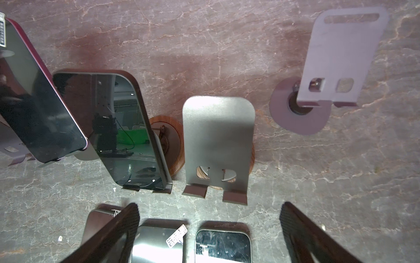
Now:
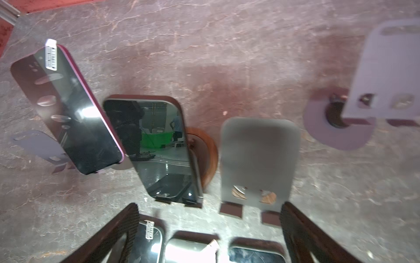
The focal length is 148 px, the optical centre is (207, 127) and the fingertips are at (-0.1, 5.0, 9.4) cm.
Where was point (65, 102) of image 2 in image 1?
[20, 83]
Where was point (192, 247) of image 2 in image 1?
[160, 233]
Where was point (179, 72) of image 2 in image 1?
[152, 61]
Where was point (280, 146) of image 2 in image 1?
[237, 123]
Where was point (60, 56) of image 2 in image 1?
[11, 32]
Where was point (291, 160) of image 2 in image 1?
[248, 137]
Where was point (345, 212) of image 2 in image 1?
[304, 191]
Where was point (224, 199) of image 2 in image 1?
[189, 181]
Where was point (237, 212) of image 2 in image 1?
[201, 192]
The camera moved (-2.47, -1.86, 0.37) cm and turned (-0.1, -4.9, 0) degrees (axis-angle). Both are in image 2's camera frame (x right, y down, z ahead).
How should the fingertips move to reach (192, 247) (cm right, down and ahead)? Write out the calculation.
In image 1: (160, 233)
Lens distortion: small
Without the rotation = (160, 233) rotated by (0.1, 4.9, 0) degrees = (174, 230)
Disparity in x = 174 - 192 = -18 px
Pixels from centre = 174 - 207 = -33 px
Depth = (focal length · move right - pixels from centre · move ahead) / disparity = (148 · (-2.47) - (-33) · 0.37) / (-18) = (-365.56 - (-12.21)) / (-18) = -353.35 / (-18) = 19.6 cm
Right of the camera ≈ -2.0 cm
Down from the camera ≈ 14.9 cm
From the fingertips = (right, down, depth) - fingertips = (-2.0, 14.9, 19.6) - (-0.1, 5.0, 9.4) = (-1.9, 9.9, 10.2) cm
Between the fingers? no
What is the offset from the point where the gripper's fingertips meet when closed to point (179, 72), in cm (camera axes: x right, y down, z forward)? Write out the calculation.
In image 1: (152, 61)
Lens distortion: small
Without the rotation = (152, 61) rotated by (0.1, 4.9, 0) degrees = (166, 62)
Disparity in x = 166 - 179 = -13 px
Pixels from centre = 166 - 207 = -41 px
Depth = (focal length · move right - pixels from centre · move ahead) / disparity = (148 · (-2.47) - (-41) · 0.37) / (-13) = (-365.56 - (-15.17)) / (-13) = -350.39 / (-13) = 27.0 cm
Right of the camera ≈ -5.2 cm
Down from the camera ≈ -9.5 cm
From the fingertips = (right, down, depth) - fingertips = (-5.2, -9.5, 27.0) - (-0.1, 5.0, 9.4) = (-5.1, -14.5, 17.6) cm
Between the fingers? no
